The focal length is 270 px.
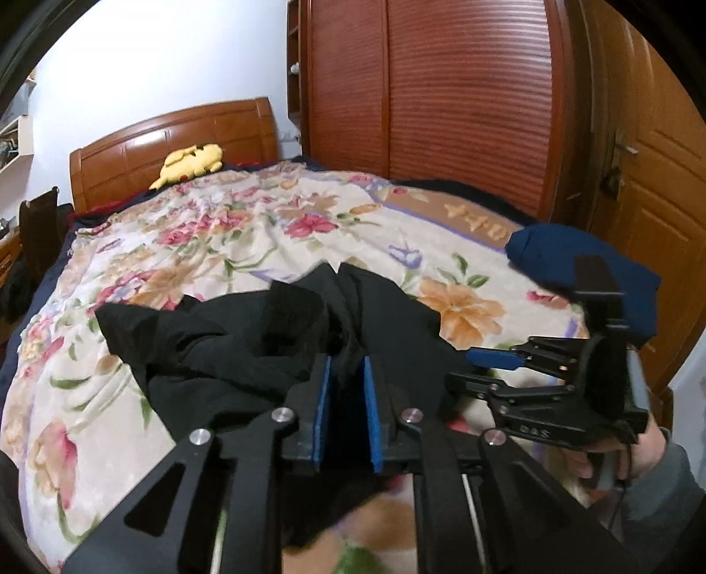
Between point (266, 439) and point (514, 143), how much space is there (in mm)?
876

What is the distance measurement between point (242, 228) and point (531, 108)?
885 millimetres

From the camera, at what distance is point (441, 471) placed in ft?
0.178

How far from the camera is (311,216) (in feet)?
2.355

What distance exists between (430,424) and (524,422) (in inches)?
4.53

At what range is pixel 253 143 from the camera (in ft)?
5.142

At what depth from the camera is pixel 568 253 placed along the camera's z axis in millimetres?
368

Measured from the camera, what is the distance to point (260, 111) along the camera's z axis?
1516mm

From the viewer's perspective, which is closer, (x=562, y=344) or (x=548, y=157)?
(x=562, y=344)

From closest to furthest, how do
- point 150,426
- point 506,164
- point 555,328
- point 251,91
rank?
1. point 150,426
2. point 555,328
3. point 506,164
4. point 251,91

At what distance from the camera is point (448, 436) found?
0.068 metres

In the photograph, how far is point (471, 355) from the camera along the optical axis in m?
0.240

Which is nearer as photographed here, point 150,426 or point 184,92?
point 150,426

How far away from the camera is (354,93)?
1.041m

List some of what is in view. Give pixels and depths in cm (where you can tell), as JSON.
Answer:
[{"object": "black garment", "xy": [246, 348]}, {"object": "floral bedspread", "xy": [246, 230], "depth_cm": 66.2}]

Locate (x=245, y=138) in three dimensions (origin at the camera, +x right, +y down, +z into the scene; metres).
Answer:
(-0.707, -1.041, 1.518)

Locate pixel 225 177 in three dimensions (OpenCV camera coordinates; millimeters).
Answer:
(-679, -627, 1265)
